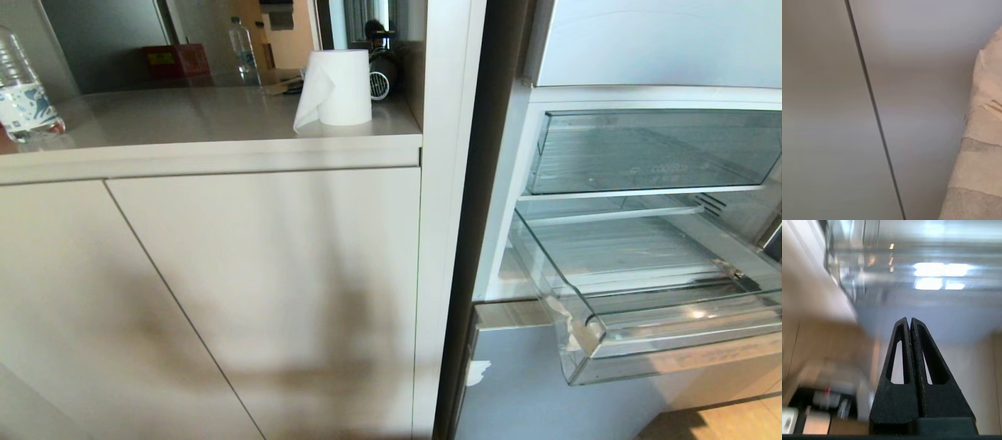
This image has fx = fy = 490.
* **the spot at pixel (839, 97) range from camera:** 25.6 in
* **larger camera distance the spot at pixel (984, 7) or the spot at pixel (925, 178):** the spot at pixel (925, 178)
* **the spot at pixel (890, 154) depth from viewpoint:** 29.9 in
